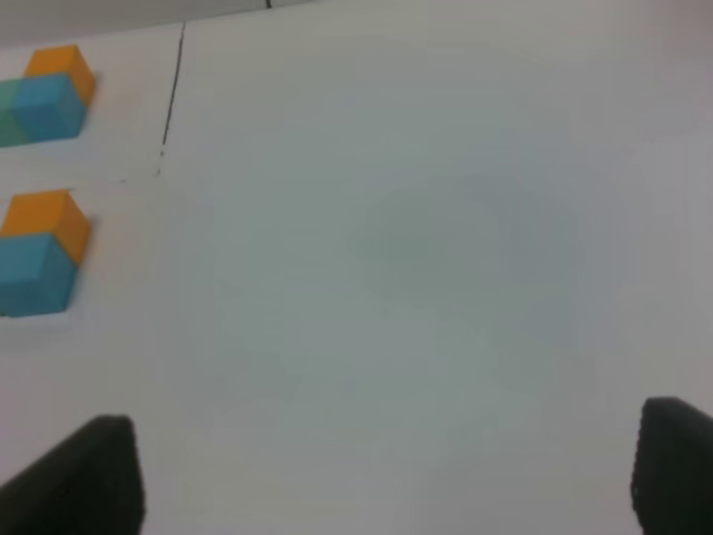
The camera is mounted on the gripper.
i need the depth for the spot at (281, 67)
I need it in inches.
22 in.
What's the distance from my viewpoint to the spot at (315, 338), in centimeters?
39 cm.
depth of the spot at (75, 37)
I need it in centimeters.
65 cm.
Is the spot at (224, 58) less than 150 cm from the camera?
Yes.
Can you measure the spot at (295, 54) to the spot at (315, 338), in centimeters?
30 cm.
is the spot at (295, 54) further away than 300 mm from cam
Yes.
